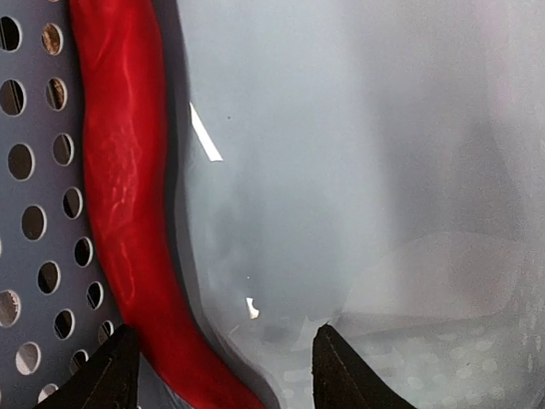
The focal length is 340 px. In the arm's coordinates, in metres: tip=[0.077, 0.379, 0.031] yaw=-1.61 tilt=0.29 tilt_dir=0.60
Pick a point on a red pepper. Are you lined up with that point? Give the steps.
Red pepper: pixel (118, 38)
Going straight down, the gripper lands at: (234, 315)
Offset right in the image ≈ -0.025 m
Offset up in the image ≈ 0.086 m
Image right, in the arm's axes = (cos(yaw), sin(yaw)) = (cos(-1.61), sin(-1.61)) = (-0.039, -0.999)
Image up, in the arm's axes = (-sin(yaw), cos(yaw)) = (0.999, -0.039)
Move = offset right × image right + offset up × image up = -0.025 × (-0.039, -0.999) + 0.086 × (0.999, -0.039) = (0.087, 0.022) m
New position = tip + move = (0.077, 0.379) + (0.087, 0.022) = (0.164, 0.401) m
Length of the move = √(0.087² + 0.022²) = 0.090 m
Lined up (within 0.02 m)? 0.090 ≥ 0.02, so no
